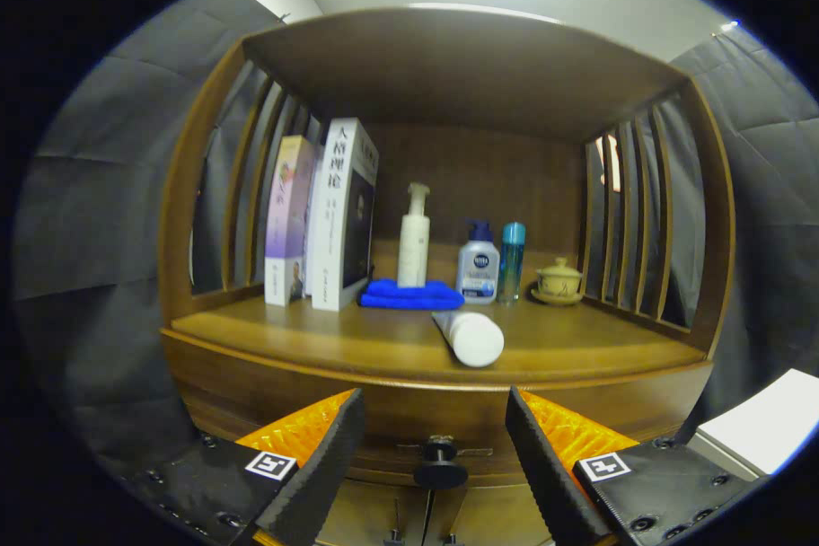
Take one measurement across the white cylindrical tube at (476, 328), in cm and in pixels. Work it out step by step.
True size ≈ 3.5 cm
Endpoints: (450, 345), (491, 320)
Apparent size = √((491 − 450)² + (345 − 320)²) = 48 px
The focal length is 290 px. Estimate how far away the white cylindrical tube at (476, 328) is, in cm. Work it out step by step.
Distance from the camera = focal length × true size ÷ apparent size = 290 × 3.5 ÷ 48 = 21.1 cm
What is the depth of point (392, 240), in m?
0.519
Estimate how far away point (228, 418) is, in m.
0.182
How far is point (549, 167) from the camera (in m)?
0.516
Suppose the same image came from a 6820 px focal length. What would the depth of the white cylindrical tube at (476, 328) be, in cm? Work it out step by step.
Distance from the camera = focal length × true size ÷ apparent size = 6820 × 3.5 ÷ 48 = 497.3 cm
